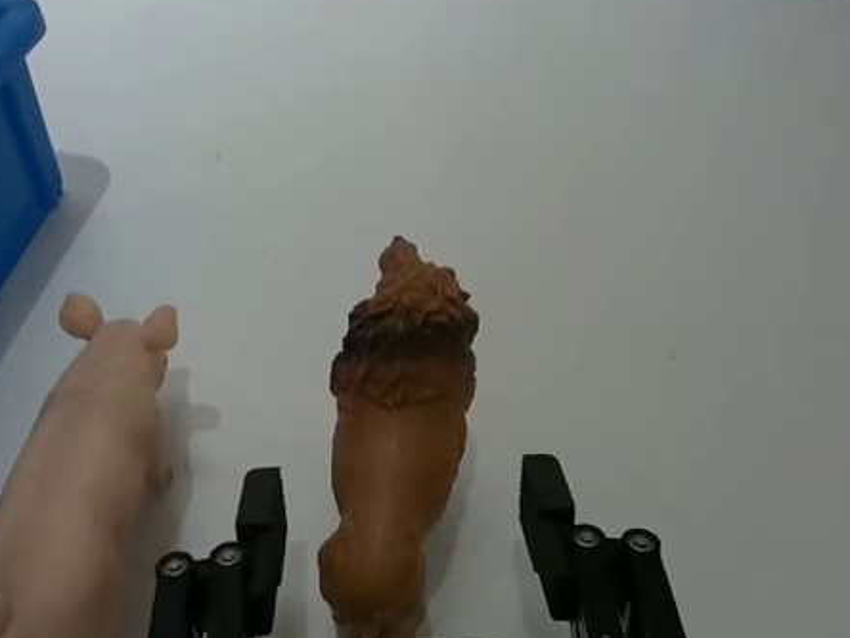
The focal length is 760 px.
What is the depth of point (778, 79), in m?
0.362
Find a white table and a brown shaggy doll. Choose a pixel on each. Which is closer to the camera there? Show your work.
White table: at (768, 219), depth ~ 30.0 cm
Brown shaggy doll: at (402, 412), depth ~ 16.4 cm
Comparison: 16.4 < 30.0
Answer: brown shaggy doll
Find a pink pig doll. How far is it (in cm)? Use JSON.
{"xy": [89, 489], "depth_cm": 16.0}
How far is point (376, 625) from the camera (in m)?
0.159
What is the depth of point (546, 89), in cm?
34.6
